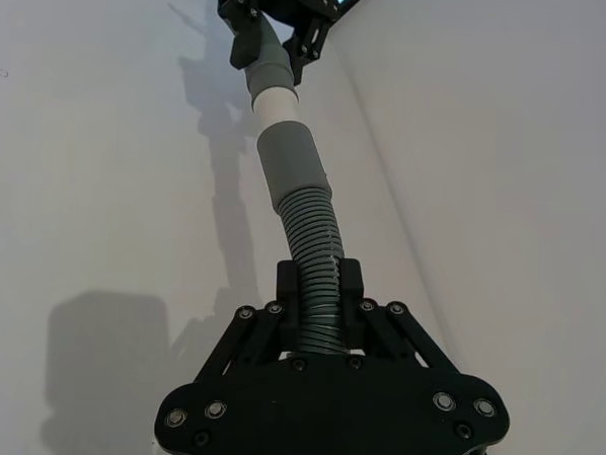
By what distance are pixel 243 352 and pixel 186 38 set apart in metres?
0.322

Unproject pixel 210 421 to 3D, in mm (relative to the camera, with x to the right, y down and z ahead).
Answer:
(-23, 49, 101)

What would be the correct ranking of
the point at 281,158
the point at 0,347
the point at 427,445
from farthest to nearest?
the point at 281,158, the point at 0,347, the point at 427,445

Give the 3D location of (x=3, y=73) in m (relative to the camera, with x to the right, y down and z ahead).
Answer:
(-0.162, -0.084, 0.212)

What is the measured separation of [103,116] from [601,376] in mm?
483

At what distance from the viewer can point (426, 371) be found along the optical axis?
113mm

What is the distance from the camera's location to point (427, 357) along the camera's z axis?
5.11 inches

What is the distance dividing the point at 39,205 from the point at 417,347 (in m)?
0.175

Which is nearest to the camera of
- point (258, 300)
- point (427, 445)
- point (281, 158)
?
point (427, 445)

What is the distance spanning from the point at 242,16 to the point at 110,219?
13.6 cm

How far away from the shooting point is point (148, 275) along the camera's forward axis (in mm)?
202

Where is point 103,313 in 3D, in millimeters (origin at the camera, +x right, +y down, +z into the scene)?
(-87, 37, 173)

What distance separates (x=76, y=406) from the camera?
144mm

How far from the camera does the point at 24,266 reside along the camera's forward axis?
16.1 centimetres

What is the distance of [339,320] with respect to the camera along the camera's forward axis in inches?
6.14

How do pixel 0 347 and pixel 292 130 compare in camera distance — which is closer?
pixel 0 347

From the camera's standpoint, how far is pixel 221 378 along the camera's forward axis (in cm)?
11.3

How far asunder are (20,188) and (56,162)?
0.028 m

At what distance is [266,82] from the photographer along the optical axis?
22.0 centimetres

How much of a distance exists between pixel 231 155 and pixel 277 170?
13.6cm

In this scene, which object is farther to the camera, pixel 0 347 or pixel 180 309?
pixel 180 309

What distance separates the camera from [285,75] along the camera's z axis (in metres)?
0.223
